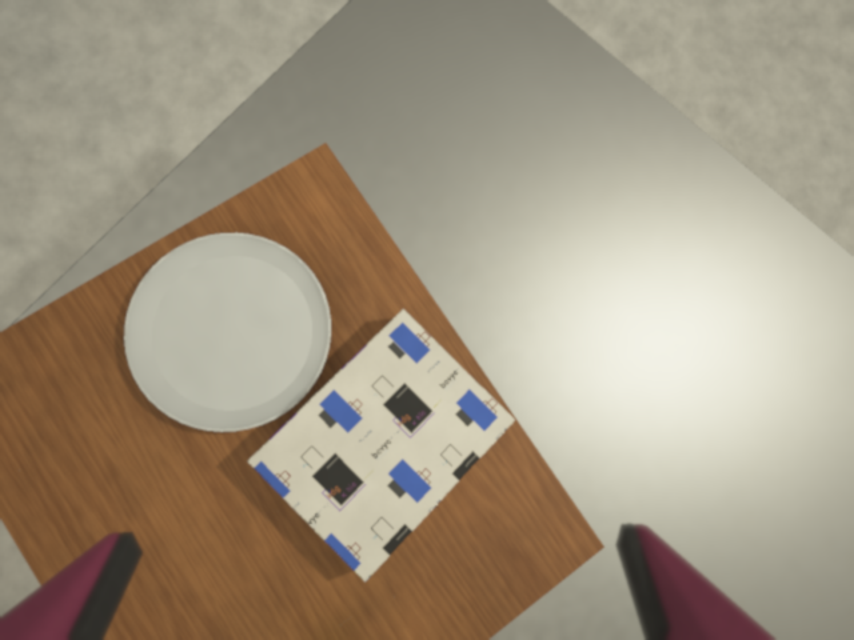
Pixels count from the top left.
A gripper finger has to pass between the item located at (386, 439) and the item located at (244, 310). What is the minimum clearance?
0.006 m

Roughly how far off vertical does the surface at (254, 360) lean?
90 degrees

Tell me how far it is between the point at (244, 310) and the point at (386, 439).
0.141 m

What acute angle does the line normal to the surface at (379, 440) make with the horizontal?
90 degrees

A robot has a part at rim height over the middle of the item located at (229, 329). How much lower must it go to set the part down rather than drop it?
0.011 m

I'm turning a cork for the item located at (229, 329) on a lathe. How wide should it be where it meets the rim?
0.137 m

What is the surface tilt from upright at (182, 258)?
48 degrees

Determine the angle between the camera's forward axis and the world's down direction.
11 degrees

